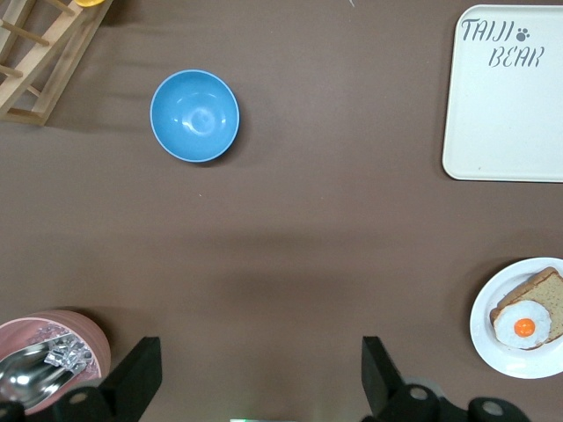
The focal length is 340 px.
### With the blue bowl seen at column 194, row 107 as the fixed target, is the fried egg moved down or up in the image?
up

### Say right or left: which way should the white plate seen at column 540, row 362 move to be centred horizontally in this photo?
left

### Would a finger opening of 30 cm be wide enough for the blue bowl seen at column 194, row 107? (Y/N)
Y

### Does the blue bowl seen at column 194, row 107 need to move down or up in the image so that it reaches the white plate seen at column 540, row 362?
down

### Locate the blue bowl seen at column 194, row 107 first; is the fried egg on its left or right side in the image?
right

### From the blue bowl seen at column 194, row 107, in which camera directions and by how much does the bread seen at column 542, row 289 lie? Left/right, up/down, forward/back please. Report lengths in centimeters.
right 57.0 cm, down 29.5 cm and forward 1.6 cm

